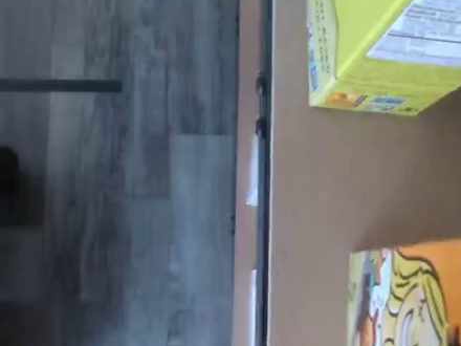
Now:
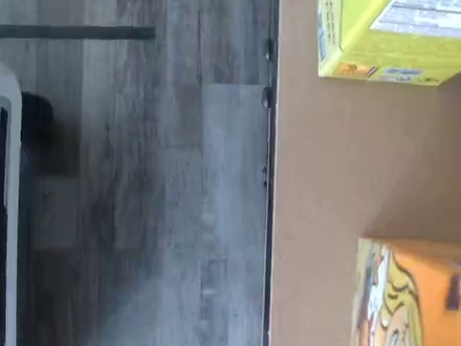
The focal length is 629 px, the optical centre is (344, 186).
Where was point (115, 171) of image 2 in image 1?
[80, 222]
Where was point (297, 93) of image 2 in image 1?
[290, 122]
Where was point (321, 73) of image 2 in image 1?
[312, 103]
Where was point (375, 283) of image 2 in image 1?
[377, 283]
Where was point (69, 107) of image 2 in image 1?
[35, 159]
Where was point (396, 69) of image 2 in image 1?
[382, 98]
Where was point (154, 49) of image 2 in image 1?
[121, 102]
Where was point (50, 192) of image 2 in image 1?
[13, 244]
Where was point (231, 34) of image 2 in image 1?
[198, 86]
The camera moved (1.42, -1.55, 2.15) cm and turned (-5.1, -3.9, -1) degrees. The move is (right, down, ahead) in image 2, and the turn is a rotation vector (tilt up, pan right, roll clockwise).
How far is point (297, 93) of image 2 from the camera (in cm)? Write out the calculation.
Same point in image 1: (290, 122)
Lens distortion: small
Without the rotation = (290, 122) rotated by (5.1, 3.9, 1) degrees = (334, 64)
Shift in x = 334 - 297 = 37 px
Pixels from centre = 334 - 344 = -10 px
Depth = (focal length * move right - pixels from centre * move ahead) / shift = (629 * 1.42 - (-10) * 2.15) / 37 = (893.18 - (-21.5)) / 37 = 914.68 / 37 = 24.7 cm
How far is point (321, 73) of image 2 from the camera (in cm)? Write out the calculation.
Same point in image 1: (312, 103)
Lens distortion: small
Without the rotation = (312, 103) rotated by (5.1, 3.9, 1) degrees = (357, 45)
Shift in x = 357 - 321 = 36 px
Pixels from centre = 357 - 344 = 13 px
Depth = (focal length * move right - pixels from centre * move ahead) / shift = (629 * 1.42 - 13 * 2.15) / 36 = (893.18 - 27.95) / 36 = 865.23 / 36 = 24.0 cm
